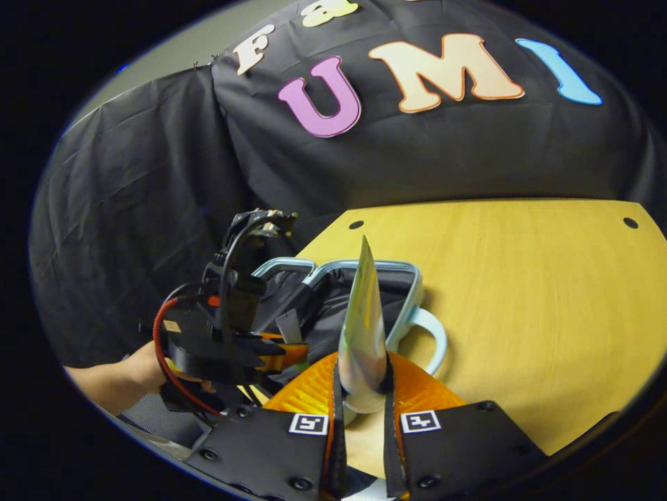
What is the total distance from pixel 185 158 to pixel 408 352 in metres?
1.070

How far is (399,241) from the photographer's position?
56.3 cm

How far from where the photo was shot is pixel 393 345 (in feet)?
0.986

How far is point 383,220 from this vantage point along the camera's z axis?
0.684m

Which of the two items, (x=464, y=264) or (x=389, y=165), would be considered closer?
(x=464, y=264)

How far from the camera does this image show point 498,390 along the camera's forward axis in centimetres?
18.1

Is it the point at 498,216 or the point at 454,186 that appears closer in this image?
the point at 498,216

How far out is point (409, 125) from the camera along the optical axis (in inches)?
20.22

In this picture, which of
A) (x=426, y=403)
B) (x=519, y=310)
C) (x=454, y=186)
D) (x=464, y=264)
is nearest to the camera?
(x=426, y=403)

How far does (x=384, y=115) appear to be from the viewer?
20.75 inches

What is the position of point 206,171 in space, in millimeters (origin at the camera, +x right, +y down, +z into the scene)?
(-568, -389, 811)

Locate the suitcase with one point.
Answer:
(408,291)

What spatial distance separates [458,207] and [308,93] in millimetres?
649

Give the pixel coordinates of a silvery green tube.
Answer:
[362,314]

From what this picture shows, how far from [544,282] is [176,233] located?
1.261 meters

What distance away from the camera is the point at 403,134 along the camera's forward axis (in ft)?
1.782

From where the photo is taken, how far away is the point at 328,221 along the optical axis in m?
0.932

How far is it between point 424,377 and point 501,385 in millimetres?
236

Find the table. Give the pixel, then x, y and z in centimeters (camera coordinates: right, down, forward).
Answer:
(528, 299), at (32.2, 9.3, 25.8)

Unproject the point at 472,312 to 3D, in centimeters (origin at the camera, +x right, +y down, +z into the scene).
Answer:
(23.1, 11.9, 30.8)
